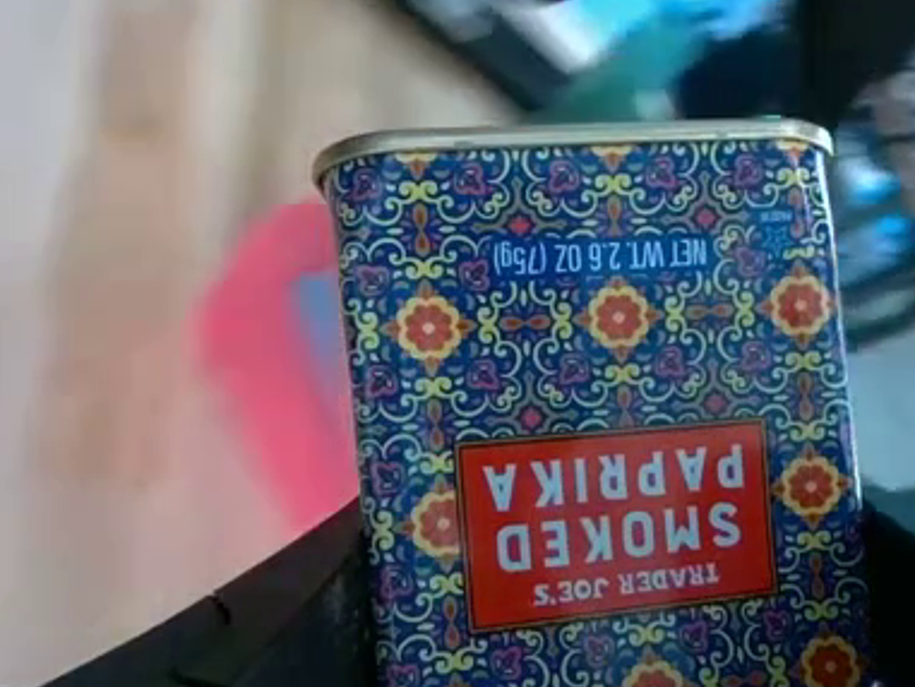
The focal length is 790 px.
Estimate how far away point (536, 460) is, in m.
0.089
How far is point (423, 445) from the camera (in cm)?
8.6
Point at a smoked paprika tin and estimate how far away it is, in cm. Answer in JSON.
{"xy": [613, 505], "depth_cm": 9.0}
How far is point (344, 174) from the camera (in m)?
0.088
